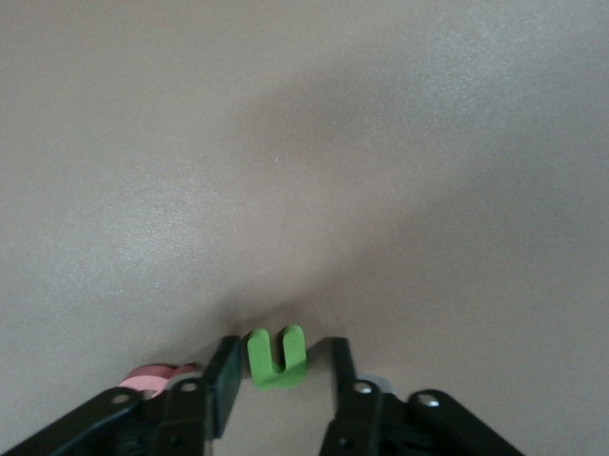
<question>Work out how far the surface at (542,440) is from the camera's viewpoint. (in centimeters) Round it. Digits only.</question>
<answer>17</answer>
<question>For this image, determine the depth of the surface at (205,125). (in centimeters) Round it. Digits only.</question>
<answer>15</answer>
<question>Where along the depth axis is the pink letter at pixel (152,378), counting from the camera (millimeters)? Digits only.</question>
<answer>151</answer>
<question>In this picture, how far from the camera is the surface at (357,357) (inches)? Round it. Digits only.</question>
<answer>6</answer>
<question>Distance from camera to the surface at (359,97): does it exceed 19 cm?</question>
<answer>no</answer>
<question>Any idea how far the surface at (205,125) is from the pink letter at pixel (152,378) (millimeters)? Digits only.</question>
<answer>105</answer>
